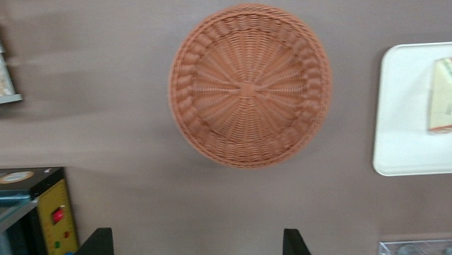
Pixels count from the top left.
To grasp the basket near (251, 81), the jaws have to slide right.
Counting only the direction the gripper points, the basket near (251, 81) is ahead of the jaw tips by 41.9 centimeters.
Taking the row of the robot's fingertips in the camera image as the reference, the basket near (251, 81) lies above it.
